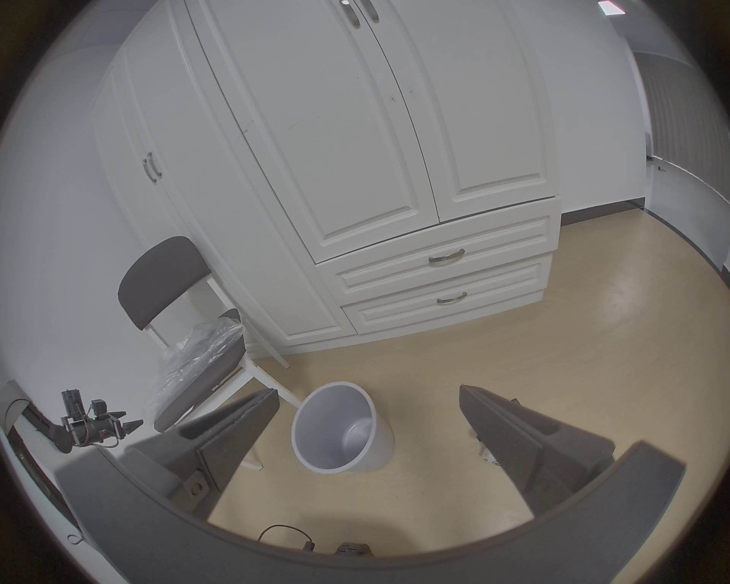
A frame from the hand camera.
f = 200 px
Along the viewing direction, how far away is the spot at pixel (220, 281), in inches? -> 27.5 in.
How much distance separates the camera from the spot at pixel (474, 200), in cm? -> 46.0 cm.
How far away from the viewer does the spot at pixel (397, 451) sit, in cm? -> 49.2 cm.
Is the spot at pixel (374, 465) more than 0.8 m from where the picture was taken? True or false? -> False.
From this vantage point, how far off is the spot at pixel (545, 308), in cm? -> 62.9 cm.
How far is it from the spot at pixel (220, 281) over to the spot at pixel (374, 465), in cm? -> 84.3 cm.
